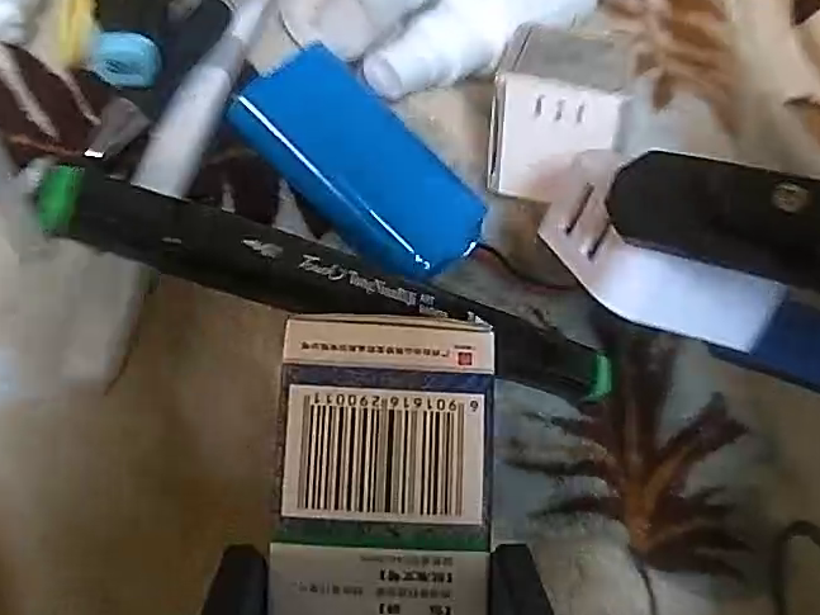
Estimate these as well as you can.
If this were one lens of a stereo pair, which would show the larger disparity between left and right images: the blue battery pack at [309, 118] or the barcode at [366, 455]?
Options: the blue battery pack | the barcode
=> the barcode
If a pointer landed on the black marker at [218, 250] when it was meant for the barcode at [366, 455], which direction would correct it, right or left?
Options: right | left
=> right
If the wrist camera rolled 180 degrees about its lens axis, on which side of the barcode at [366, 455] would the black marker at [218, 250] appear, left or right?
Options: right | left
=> right
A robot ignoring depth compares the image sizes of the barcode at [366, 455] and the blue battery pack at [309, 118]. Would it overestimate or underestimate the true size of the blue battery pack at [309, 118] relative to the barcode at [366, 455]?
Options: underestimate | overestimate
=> underestimate
